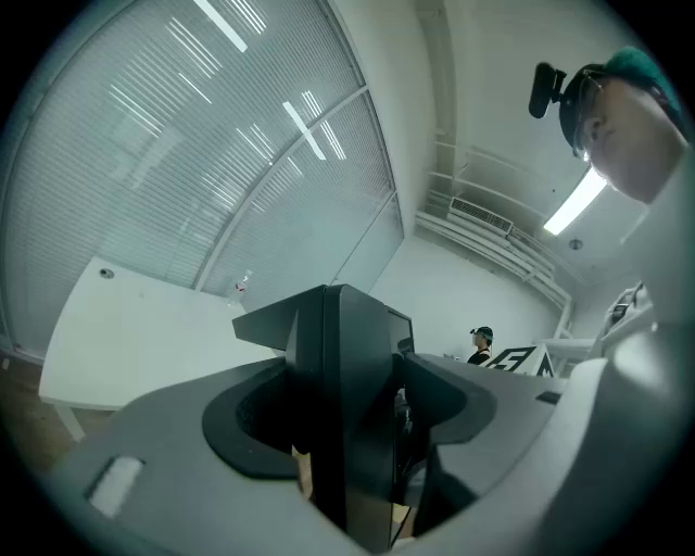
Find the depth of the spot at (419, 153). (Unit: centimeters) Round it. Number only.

170

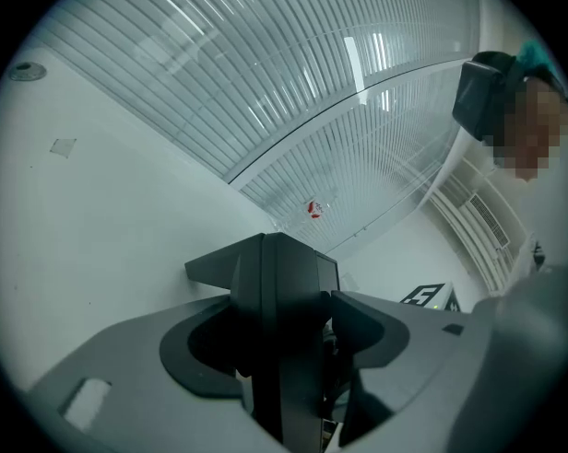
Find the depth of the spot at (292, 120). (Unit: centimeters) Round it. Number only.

29

